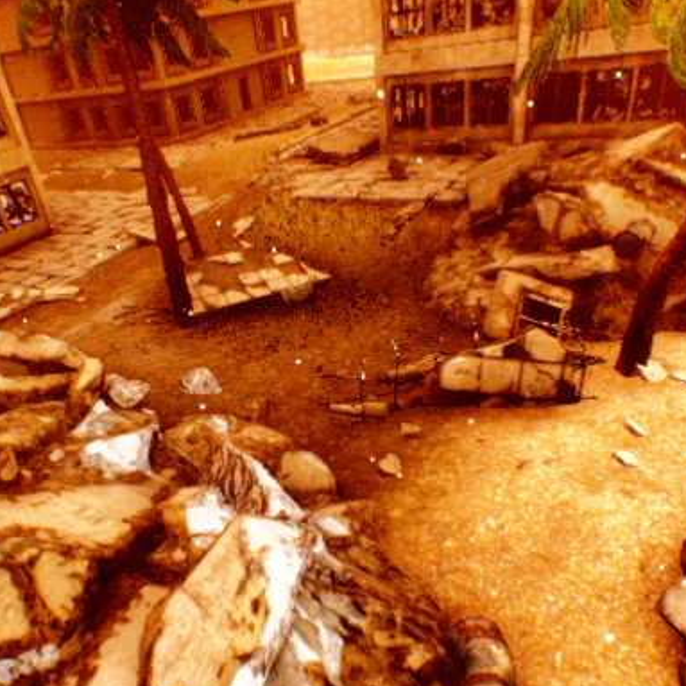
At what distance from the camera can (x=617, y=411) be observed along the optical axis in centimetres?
862

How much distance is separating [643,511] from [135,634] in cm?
551

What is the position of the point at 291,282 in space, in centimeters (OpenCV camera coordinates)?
(-139, -151, 1452)

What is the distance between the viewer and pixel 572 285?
11628mm

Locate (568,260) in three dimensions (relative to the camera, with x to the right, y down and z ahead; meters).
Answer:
(4.20, -1.53, 11.52)

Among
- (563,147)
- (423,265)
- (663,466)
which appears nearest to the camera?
(663,466)

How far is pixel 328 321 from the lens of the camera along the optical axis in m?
13.1

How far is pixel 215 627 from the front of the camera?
434 centimetres

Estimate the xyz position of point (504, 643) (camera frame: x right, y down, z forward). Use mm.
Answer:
(1459, 2795, 5390)

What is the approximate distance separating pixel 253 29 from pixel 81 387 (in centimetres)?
3784

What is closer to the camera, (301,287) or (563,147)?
(301,287)

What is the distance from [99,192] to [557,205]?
2193 centimetres

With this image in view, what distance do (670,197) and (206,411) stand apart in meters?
11.3

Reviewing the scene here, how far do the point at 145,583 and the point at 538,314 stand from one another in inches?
351

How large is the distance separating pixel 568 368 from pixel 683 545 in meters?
2.85

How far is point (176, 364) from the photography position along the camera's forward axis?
37.9 ft

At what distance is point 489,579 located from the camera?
6439 millimetres

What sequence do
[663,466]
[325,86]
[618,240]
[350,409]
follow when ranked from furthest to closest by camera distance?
[325,86], [618,240], [350,409], [663,466]

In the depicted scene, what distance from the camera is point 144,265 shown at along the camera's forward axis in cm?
1778

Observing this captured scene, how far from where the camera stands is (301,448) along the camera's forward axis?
29.5ft

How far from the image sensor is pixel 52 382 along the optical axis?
28.7 feet

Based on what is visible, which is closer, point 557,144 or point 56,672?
point 56,672

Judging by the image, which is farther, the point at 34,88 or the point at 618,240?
the point at 34,88
